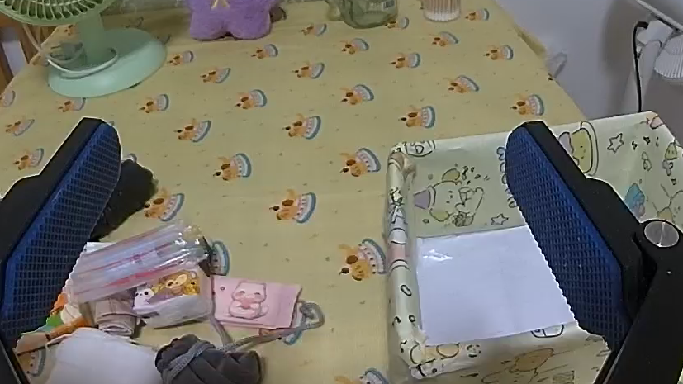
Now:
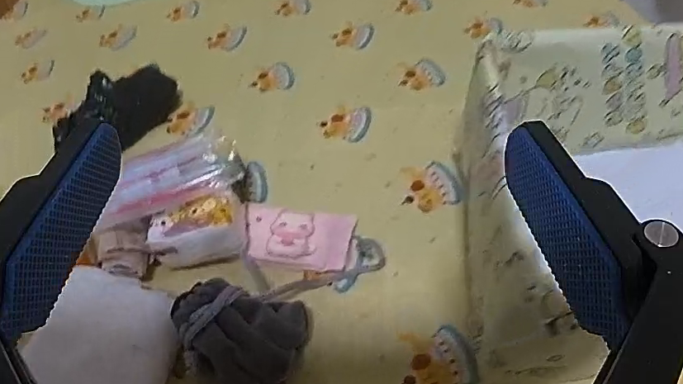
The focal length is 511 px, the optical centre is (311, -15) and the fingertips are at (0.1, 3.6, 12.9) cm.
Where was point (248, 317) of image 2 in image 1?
[214, 364]
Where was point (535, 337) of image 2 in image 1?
[412, 377]
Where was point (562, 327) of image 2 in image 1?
[430, 371]
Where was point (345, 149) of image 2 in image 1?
[293, 229]
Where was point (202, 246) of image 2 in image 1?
[177, 311]
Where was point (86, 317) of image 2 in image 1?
[90, 367]
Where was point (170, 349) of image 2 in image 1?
out of view
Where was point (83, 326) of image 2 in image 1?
[88, 374]
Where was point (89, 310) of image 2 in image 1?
[92, 361]
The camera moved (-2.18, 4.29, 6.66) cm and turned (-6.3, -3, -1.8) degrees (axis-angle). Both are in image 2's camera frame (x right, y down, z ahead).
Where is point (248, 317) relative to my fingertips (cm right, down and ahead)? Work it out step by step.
In image 1: (214, 364)
Lens distortion: too large to triangulate
Depth ≈ 18.5 cm
Right of the camera ≈ -2.7 cm
Down from the camera ≈ 14.3 cm
Offset = (right, down, depth) - fingertips = (-2.7, 14.3, 18.5) - (0.1, 3.6, 12.9) = (-2.8, 10.7, 5.6) cm
Would the fingertips close on that exact spot? no
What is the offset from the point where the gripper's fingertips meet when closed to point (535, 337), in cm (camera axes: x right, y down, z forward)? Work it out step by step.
In image 1: (412, 377)
Lens distortion: too large to triangulate
Depth ≈ 11.8 cm
Right of the camera ≈ 6.9 cm
Down from the camera ≈ 10.8 cm
Offset = (right, down, depth) - fingertips = (6.9, 10.8, 11.8) - (0.1, 3.6, 12.9) = (6.8, 7.2, -1.1) cm
Would the fingertips close on that exact spot? no
